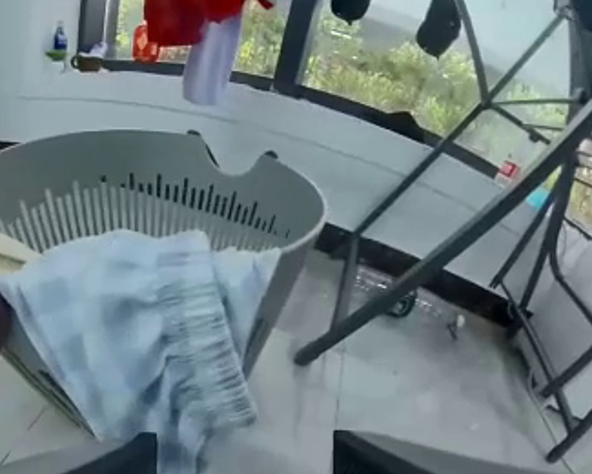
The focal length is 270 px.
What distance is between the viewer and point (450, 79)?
92.9cm

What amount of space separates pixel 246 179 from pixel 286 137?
0.411m

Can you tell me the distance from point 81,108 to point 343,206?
934 mm

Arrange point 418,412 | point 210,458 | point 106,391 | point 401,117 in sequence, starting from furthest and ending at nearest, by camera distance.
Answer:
point 401,117
point 418,412
point 210,458
point 106,391

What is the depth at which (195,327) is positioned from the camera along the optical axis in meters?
0.093

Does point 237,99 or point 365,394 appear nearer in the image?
point 365,394

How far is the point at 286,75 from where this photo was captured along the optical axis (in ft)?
2.976

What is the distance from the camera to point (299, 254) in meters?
0.172

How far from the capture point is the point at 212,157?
397 mm

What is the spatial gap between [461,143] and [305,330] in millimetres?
899

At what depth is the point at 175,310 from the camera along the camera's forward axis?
3.55 inches

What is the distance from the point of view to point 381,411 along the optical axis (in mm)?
407

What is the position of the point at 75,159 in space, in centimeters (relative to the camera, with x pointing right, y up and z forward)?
(-26.8, 11.2, 28.5)

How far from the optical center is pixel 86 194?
313 millimetres

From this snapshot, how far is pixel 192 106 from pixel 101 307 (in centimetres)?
80.3

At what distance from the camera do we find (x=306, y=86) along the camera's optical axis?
0.960 meters

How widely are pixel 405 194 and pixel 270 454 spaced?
2.256 ft

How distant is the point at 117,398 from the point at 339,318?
1.329 feet

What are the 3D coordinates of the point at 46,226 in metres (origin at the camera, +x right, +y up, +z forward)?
(-0.298, 0.028, 0.259)

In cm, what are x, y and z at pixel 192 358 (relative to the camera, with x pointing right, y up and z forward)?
(-3.9, -4.5, 9.2)

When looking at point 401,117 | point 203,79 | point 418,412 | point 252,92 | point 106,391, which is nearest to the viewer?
point 106,391

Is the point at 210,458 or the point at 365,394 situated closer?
the point at 210,458

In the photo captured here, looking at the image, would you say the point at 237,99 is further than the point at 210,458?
Yes
